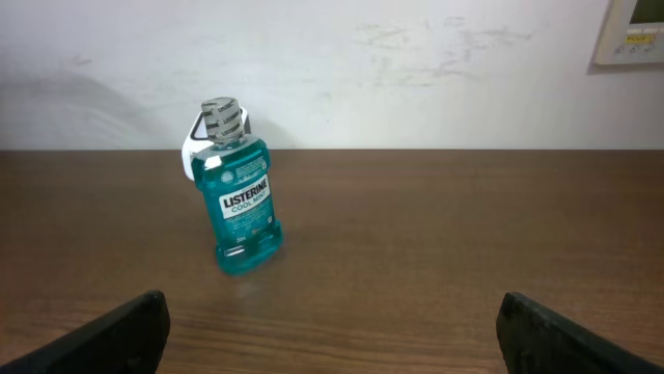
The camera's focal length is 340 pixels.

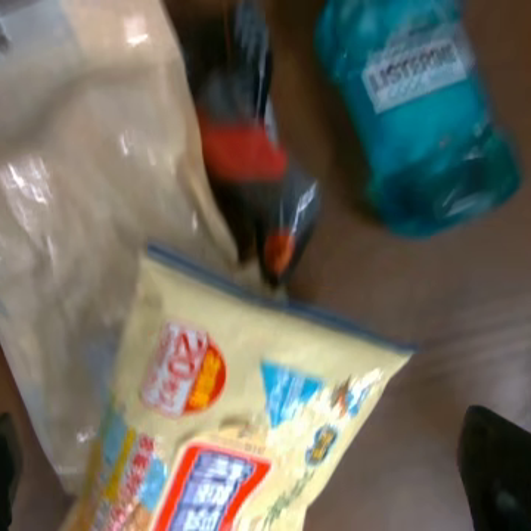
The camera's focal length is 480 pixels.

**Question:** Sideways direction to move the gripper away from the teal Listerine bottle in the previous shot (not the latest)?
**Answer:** right

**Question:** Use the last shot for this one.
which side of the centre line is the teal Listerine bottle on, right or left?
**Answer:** right

